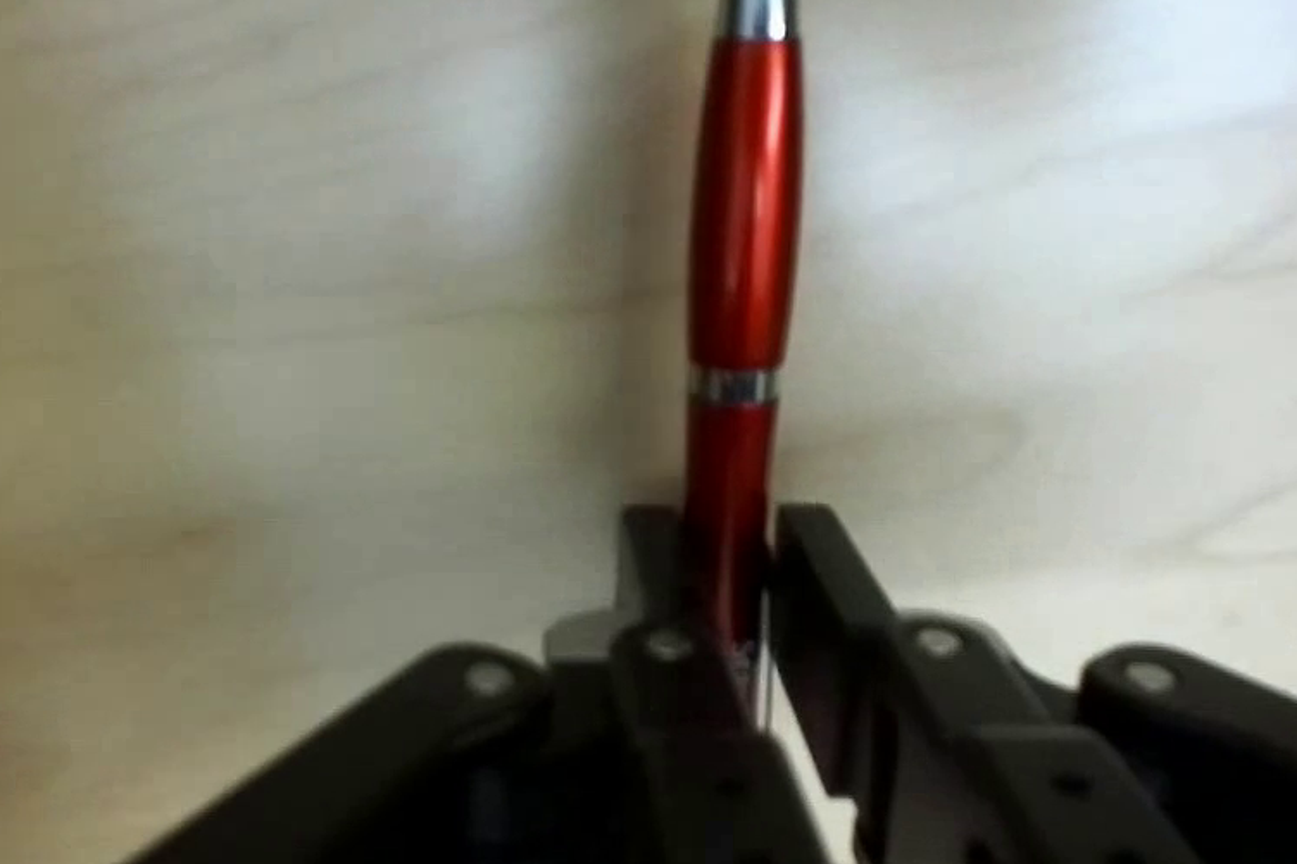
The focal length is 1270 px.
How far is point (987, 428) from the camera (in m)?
0.178
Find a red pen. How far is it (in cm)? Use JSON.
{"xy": [749, 123], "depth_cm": 14.1}
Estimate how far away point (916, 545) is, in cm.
18.5
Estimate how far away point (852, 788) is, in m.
0.136
